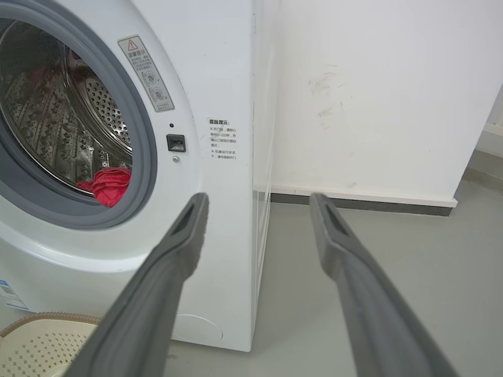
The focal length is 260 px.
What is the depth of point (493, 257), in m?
0.779
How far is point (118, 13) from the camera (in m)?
0.256
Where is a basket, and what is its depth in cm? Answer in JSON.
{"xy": [38, 343], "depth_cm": 47.8}
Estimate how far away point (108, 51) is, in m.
0.278
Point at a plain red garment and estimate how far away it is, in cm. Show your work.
Position in the image: (108, 186)
Opposite edges: (95, 196), (115, 167)
Apparent size = √((115 − 95)² + (196 − 167)²) = 35 px
Physical size ≈ 6.8 cm
Distance = focal length × physical size ÷ apparent size = 260 × 6.8 ÷ 35 = 50.5 cm
